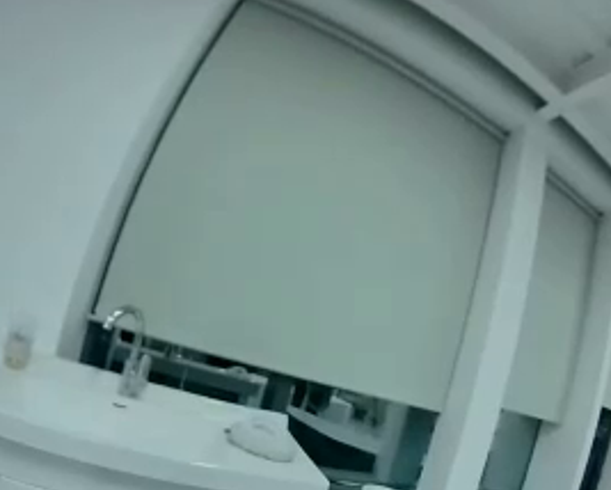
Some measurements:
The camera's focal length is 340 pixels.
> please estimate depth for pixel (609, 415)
1.700 m
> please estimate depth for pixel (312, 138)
1.404 m
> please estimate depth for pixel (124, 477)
0.498 m
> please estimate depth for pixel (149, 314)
1.131 m
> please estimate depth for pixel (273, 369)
1.192 m
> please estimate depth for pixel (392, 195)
1.448 m
